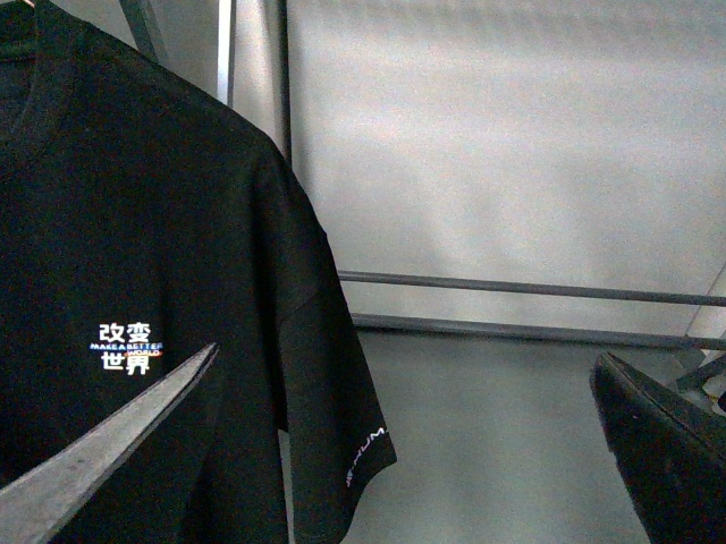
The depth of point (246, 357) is 13.8 in.
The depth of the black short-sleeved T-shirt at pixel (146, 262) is 12.4 in.
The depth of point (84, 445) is 2.6 in.
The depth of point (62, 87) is 10.1 in.
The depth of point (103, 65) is 10.3 in.
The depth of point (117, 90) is 10.5 in.
